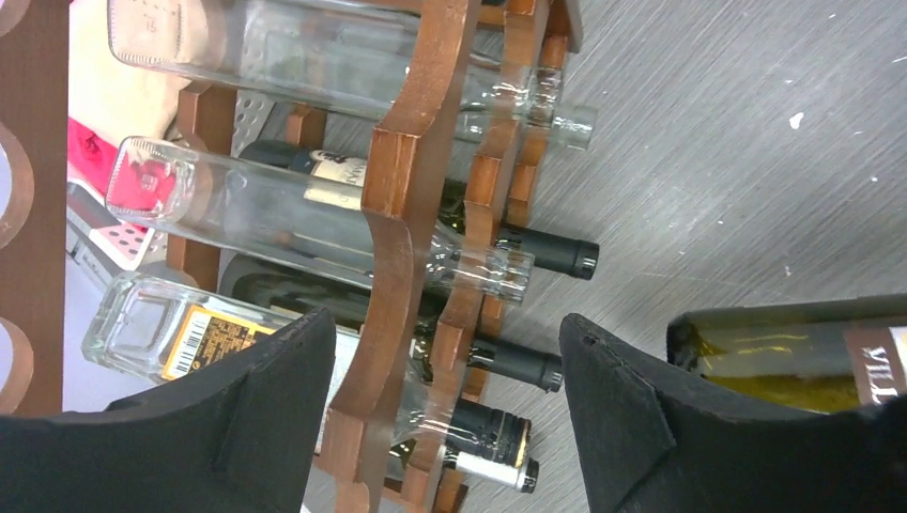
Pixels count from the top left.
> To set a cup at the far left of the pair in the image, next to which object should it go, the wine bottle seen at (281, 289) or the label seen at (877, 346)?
the wine bottle
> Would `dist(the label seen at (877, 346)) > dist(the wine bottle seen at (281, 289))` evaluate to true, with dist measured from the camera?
no
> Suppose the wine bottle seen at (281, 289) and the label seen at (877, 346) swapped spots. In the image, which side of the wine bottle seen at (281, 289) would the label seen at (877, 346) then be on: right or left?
left
